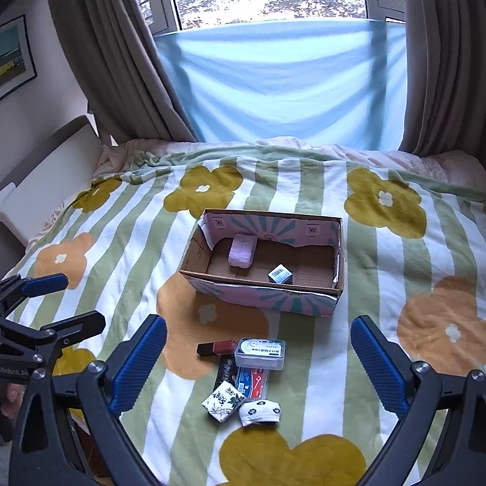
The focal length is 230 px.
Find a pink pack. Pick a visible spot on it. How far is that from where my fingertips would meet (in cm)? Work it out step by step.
Where the fingertips would meet: pixel (259, 317), depth ~ 12.9 cm
Pink pack: pixel (243, 250), depth ~ 53.6 cm
Forward = object depth - fingertip depth = 53.6 - 12.9 = 40.7 cm
Right of the fingertips ~ -3.4 cm
Down from the fingertips ~ -4.4 cm
Total distance = sqrt(forward**2 + right**2 + down**2) = sqrt(40.7**2 + (-3.4)**2 + (-4.4)**2) = 41.1 cm
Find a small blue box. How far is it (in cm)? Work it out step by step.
Position in the image: (279, 274)
Opposite edges: (268, 274), (292, 274)
Size in the image = 292 - 268 = 24 px
Real size ~ 5.1 cm
Depth = focal length * real size / size in the image = 230 * 5.1 / 24 = 48.9 cm
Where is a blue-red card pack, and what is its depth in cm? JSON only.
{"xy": [252, 380], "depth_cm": 36.8}
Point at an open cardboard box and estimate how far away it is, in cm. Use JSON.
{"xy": [267, 295], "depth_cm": 43.4}
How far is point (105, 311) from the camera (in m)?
0.50
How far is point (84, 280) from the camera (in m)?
0.53
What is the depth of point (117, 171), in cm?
93.4
